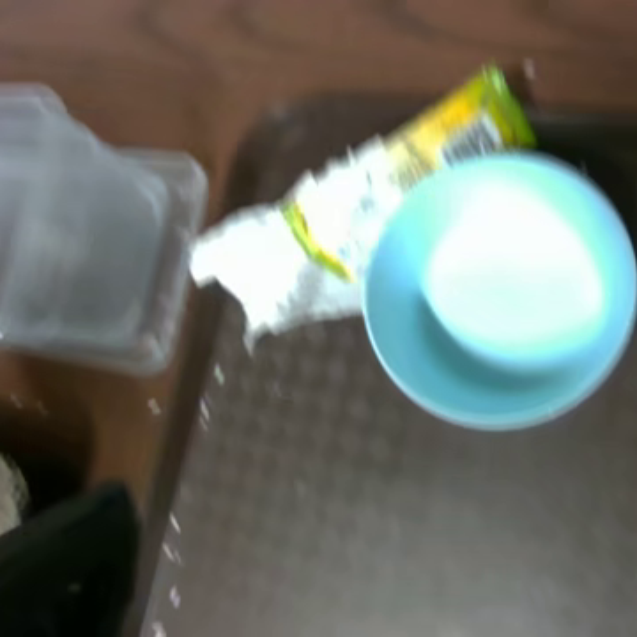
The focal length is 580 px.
What's the distance from my viewpoint to the blue bowl at (491, 397)? In metres, please. Leave out the unit.
0.274
What's the distance between the gripper's fingertips and the brown serving tray at (368, 521)? In metres, please. Leave out the unit.
0.217
Is the blue bowl at (491, 397) sitting left or right of the fingertips?
right
